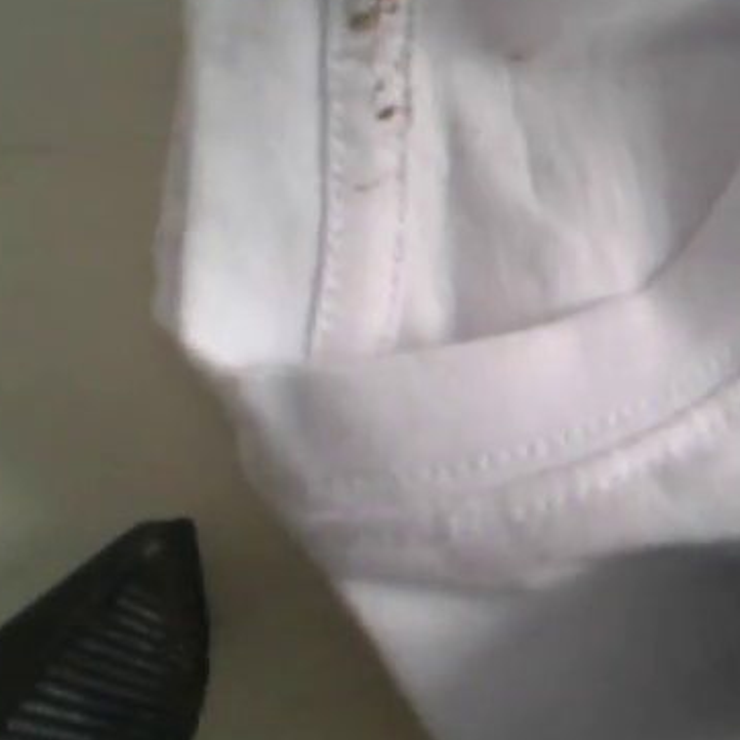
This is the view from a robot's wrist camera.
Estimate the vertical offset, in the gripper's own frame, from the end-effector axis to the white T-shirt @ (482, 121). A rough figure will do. up by 0.05 metres
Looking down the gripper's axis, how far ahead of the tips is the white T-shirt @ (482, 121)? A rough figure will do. 0.02 metres
